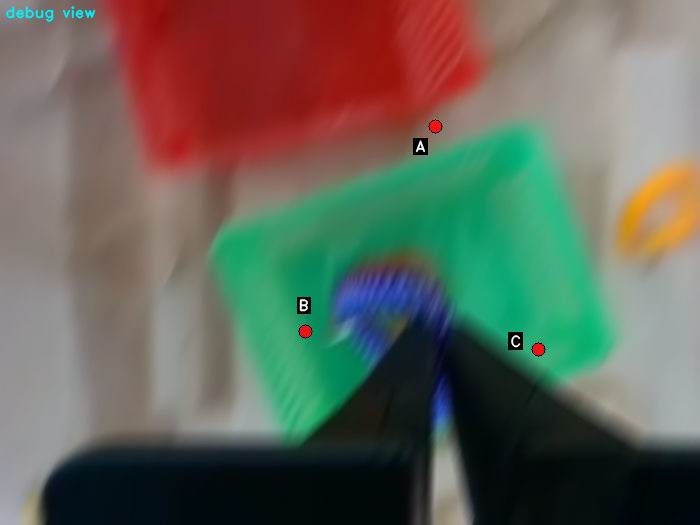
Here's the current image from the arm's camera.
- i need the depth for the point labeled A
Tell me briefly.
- Estimated at 264 mm.
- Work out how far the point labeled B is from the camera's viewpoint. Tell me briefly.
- Depth: 257 mm.
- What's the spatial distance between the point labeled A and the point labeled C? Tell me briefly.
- That's roughly 134 mm.
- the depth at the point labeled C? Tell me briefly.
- 232 mm.
